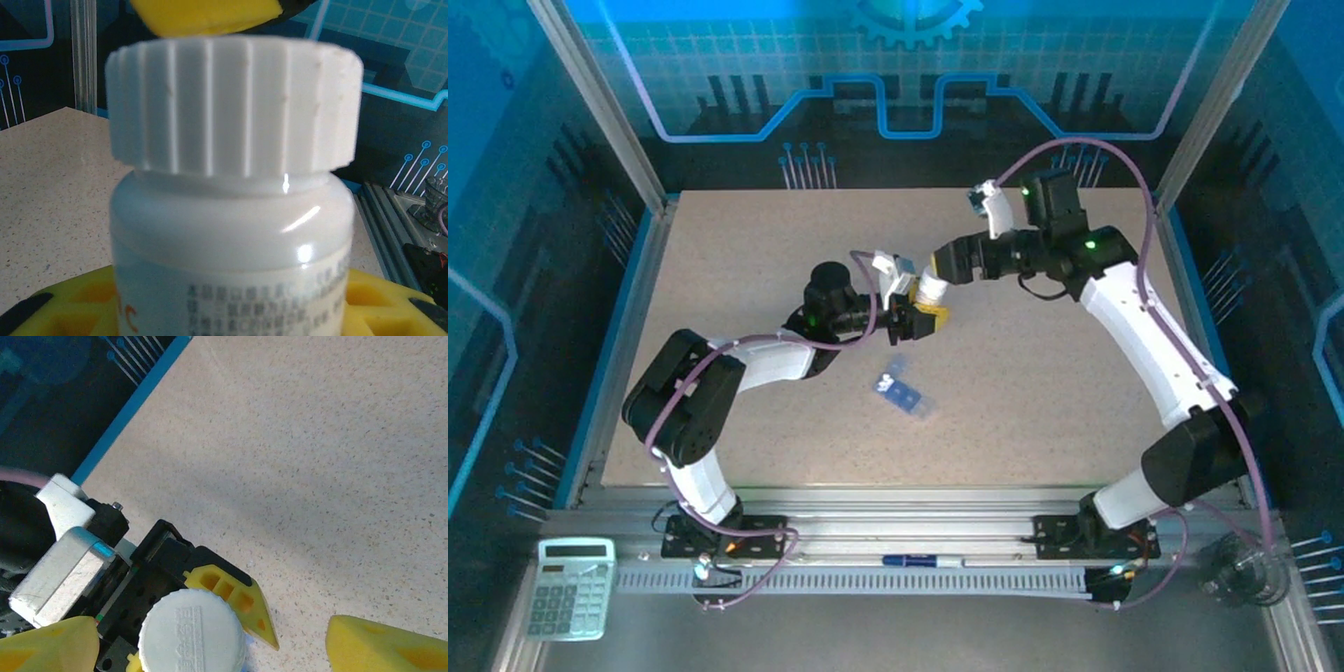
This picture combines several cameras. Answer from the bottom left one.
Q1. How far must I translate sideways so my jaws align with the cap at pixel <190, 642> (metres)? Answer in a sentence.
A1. I need to move sideways to line up with the cap at pixel <190, 642>, and the move is 0.008 m to the left.

